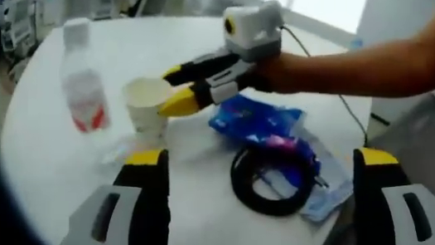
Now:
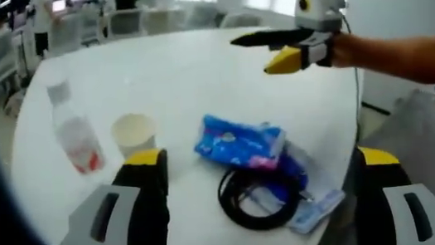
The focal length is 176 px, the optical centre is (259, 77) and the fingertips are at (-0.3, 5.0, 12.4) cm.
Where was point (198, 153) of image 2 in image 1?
[212, 127]
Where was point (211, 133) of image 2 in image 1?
[227, 109]
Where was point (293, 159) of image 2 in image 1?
[308, 144]
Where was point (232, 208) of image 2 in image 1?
[244, 188]
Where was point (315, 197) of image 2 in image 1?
[329, 184]
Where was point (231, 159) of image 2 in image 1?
[248, 136]
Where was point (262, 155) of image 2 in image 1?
[281, 135]
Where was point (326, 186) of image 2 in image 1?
[339, 175]
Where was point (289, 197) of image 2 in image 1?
[302, 183]
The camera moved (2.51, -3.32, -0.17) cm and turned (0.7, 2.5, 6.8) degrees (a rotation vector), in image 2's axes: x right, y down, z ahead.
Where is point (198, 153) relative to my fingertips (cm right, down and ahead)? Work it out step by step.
Match in image 1: (212, 127)
Lens distortion: too large to triangulate
Depth by eye ~ 24.5 cm
Right of the camera ~ -9.6 cm
Down from the camera ~ 11.8 cm
From the fingertips = (right, down, depth) - fingertips = (-9.6, 11.8, 24.5) - (-0.3, 5.0, 12.4) = (-9.3, 6.8, 12.1) cm
Would closing now pinch that exact spot? no
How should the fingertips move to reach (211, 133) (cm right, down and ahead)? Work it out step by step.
Match in image 1: (227, 109)
Lens distortion: too large to triangulate
Depth by eye ~ 27.2 cm
Right of the camera ~ -8.0 cm
Down from the camera ~ 9.3 cm
From the fingertips = (right, down, depth) - fingertips = (-8.0, 9.3, 27.2) - (-0.3, 5.0, 12.4) = (-7.7, 4.3, 14.8) cm
Would closing now pinch that exact spot? no
